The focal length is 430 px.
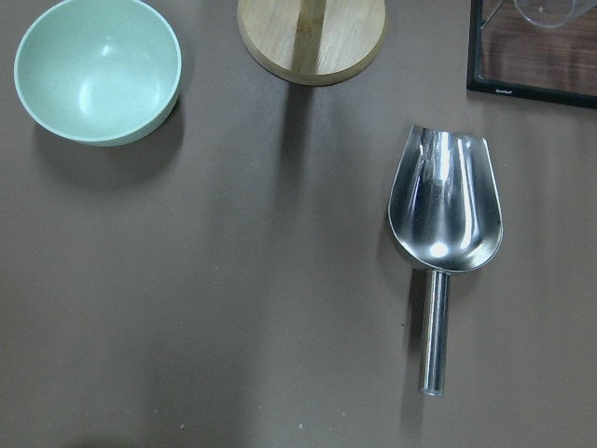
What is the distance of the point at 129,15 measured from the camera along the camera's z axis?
1.246ft

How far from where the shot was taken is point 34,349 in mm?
359

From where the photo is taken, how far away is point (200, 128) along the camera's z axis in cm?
40.7

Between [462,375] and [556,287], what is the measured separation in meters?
0.12

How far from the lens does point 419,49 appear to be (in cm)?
43.6

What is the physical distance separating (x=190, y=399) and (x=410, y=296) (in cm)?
20.8

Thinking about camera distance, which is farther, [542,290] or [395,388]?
[542,290]

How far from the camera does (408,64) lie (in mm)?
432

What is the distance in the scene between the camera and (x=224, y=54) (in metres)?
0.42

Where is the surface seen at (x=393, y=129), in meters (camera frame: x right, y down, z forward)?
(0.090, -0.090, 0.417)

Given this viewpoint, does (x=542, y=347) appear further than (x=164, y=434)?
Yes

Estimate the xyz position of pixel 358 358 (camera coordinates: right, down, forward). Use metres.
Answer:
(0.051, 0.117, 0.372)

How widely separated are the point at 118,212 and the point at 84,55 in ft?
0.48

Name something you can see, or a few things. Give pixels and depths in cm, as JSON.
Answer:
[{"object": "metal scoop", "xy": [444, 210], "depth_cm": 37.9}]

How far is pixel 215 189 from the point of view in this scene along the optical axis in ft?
1.30

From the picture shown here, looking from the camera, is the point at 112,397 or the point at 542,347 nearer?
the point at 112,397

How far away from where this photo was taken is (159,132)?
1.324 ft

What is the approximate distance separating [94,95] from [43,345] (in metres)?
0.23
